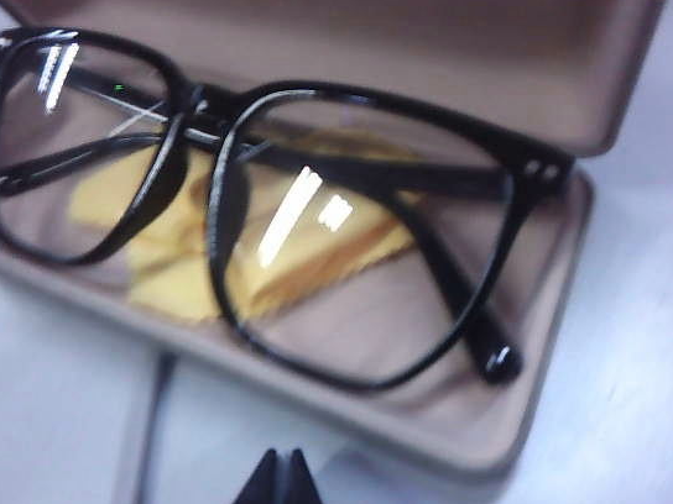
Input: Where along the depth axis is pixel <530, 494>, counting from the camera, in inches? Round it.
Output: That's 4 in.
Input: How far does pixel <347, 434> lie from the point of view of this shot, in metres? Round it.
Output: Somewhere near 0.11 m.
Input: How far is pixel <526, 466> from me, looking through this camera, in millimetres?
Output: Approximately 103 mm.
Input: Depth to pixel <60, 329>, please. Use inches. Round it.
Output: Close to 6 in.
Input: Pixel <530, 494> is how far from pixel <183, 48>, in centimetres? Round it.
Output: I get 12 cm.
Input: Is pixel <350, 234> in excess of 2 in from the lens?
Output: yep
